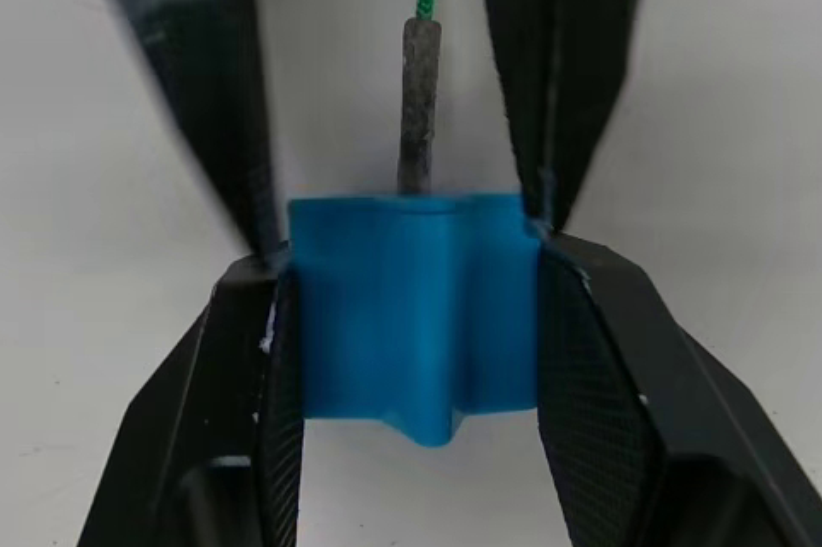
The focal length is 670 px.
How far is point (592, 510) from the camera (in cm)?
6.9
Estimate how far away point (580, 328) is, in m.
0.072
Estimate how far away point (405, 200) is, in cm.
8.2
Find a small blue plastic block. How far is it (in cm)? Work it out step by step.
Location: (416, 283)
Opposite edges: (414, 197), (418, 441)
Size in the image = √((418 − 414)² + (441 − 197)²) = 244 px
True size ≈ 2.9 cm
Distance = focal length × true size ÷ size in the image = 670 × 2.9 ÷ 244 = 8.0 cm
